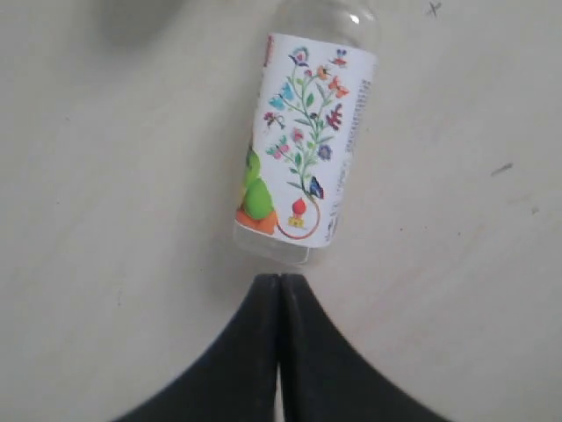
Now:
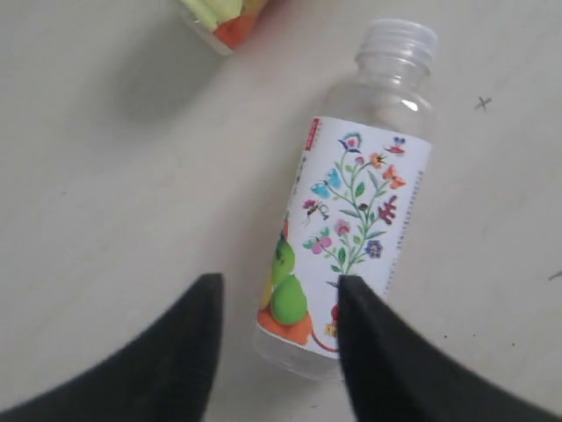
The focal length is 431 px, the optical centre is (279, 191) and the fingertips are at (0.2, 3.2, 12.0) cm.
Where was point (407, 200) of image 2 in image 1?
[352, 108]
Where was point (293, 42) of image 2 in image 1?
out of view
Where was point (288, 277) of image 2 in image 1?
[255, 180]
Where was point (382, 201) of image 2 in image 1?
[329, 110]
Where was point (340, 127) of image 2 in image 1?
[289, 42]
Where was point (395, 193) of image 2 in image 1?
[340, 102]
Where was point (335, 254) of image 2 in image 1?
[293, 158]
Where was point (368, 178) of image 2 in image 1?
[316, 89]
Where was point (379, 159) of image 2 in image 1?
[325, 71]
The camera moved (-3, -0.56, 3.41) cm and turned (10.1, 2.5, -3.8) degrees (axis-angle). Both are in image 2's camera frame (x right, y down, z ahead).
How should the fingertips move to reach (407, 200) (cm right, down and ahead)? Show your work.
In image 1: (352, 108)
Lens distortion: small
Corrected for the turn = (352, 108) rotated by (-10.1, -2.5, 3.8) degrees = (334, 189)
Parallax in x = 334 - 407 = -73 px
Pixels from centre = 334 - 279 = 55 px
Depth = (focal length * move right - pixels from centre * move ahead) / parallax = (431 * (-3) - 55 * 3.41) / (-73) = (-1293 - 187.55) / (-73) = -1480.55 / (-73) = 20.3 cm
Right of the camera = (x - centre x) * depth / focal length = (407 - 279) * 20.3 / 431 = 6.0 cm
Down from the camera = (y - centre y) * depth / focal length = (200 - 191) * 20.3 / 431 = 0.4 cm
From the fingertips = (right, down, depth) - fingertips = (6.0, 0.4, 20.3) - (0.2, 3.2, 12.0) = (5.8, -2.8, 8.3) cm
Would closing now pinch that exact spot? no
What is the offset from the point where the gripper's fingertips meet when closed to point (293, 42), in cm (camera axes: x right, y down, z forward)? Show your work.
In image 1: out of view, so can't triangulate
Depth ≈ 27.3 cm
Right of the camera = (x - centre x) * depth / focal length = (293 - 279) * 27.3 / 431 = 0.9 cm
Down from the camera = (y - centre y) * depth / focal length = (42 - 191) * 27.3 / 431 = -9.4 cm
From the fingertips = (right, down, depth) - fingertips = (0.9, -9.4, 27.3) - (0.2, 3.2, 12.0) = (0.7, -12.6, 15.3) cm
Would closing now pinch that exact spot? no
